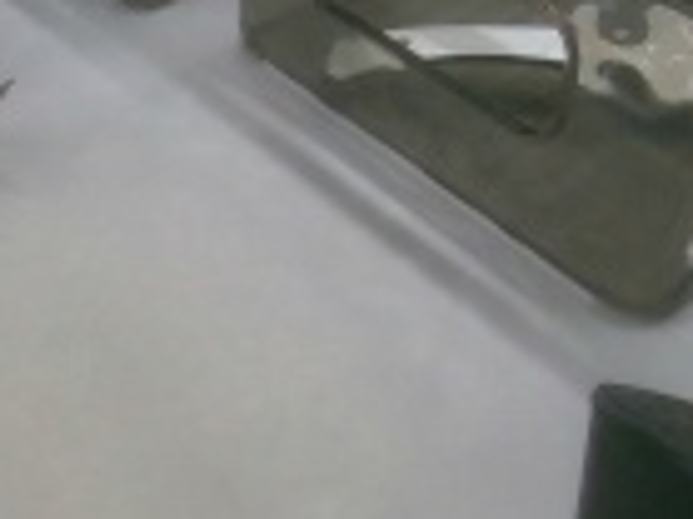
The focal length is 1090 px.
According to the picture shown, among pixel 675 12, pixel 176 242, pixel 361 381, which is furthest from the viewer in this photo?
pixel 176 242

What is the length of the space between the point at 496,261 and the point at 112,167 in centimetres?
10.1

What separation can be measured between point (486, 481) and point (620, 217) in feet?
0.208

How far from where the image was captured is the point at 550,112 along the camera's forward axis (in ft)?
0.803

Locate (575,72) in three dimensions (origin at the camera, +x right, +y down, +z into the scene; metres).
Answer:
(0.044, -0.036, 0.232)

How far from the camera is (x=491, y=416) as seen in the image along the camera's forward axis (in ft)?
0.766

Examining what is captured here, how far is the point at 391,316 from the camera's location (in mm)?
252

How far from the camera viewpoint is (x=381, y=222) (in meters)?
0.275

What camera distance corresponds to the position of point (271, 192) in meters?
0.281

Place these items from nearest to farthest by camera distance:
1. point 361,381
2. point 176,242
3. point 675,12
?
point 675,12 < point 361,381 < point 176,242

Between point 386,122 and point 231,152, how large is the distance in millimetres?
41

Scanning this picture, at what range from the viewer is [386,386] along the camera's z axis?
9.35 inches

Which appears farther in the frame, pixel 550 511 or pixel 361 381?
pixel 361 381

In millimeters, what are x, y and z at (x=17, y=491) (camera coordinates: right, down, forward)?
(-67, 47, 211)

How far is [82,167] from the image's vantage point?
284 mm

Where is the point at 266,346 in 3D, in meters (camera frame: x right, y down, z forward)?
(-0.018, 0.020, 0.243)

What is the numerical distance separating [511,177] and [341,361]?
0.059m

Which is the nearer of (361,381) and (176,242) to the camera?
(361,381)

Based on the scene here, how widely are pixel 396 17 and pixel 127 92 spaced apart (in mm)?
84

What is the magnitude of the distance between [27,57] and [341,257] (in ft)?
0.402

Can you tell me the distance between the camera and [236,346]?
9.55 inches

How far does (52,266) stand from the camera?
0.257 m
